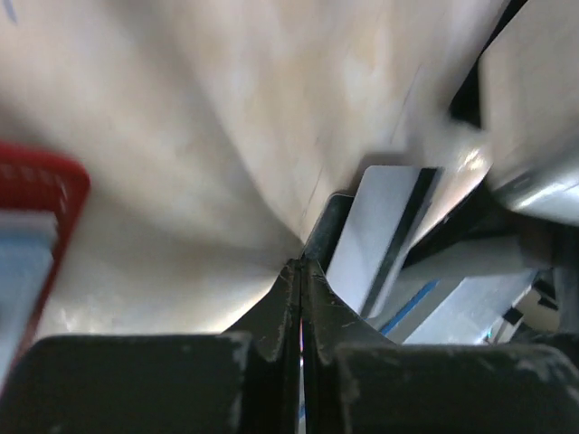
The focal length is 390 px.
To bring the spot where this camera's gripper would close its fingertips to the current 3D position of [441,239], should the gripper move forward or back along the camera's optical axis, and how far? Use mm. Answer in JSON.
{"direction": "forward", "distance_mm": 29}

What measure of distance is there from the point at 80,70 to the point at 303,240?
0.095m

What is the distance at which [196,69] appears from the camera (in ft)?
0.270

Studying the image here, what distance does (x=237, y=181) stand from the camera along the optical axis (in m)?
0.108

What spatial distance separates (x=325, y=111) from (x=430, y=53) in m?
0.047

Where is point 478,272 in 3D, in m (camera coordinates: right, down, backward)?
(0.094, 0.028, -0.191)

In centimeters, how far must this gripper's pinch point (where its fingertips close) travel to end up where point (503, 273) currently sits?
10.7

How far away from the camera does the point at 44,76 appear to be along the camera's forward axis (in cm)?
6.6

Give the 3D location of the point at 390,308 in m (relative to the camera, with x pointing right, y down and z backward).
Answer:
(0.067, 0.061, -0.256)

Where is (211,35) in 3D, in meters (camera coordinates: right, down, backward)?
(-0.016, -0.037, -0.080)

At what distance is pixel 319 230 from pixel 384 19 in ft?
0.241

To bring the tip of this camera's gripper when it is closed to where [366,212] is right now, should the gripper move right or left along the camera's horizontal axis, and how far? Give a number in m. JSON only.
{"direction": "right", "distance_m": 0.026}

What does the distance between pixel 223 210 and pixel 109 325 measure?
0.044 metres

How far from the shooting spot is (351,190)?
148 mm

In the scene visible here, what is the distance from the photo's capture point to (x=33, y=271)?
7.4 centimetres

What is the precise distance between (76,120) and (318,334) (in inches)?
2.47

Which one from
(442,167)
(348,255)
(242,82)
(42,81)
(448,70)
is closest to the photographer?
(42,81)

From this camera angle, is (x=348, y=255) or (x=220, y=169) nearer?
(x=220, y=169)

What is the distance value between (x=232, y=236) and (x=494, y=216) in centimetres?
9.8

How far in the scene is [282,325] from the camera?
0.285 ft

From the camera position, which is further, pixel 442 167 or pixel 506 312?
pixel 506 312

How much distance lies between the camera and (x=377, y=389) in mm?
32

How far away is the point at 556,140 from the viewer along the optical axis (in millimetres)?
60

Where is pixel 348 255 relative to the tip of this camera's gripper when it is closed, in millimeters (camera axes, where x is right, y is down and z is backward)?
(20, -3, -15)

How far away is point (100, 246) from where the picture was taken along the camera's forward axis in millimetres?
92

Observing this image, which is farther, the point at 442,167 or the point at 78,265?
the point at 442,167

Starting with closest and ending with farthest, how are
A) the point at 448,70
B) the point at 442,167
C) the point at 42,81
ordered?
1. the point at 42,81
2. the point at 448,70
3. the point at 442,167
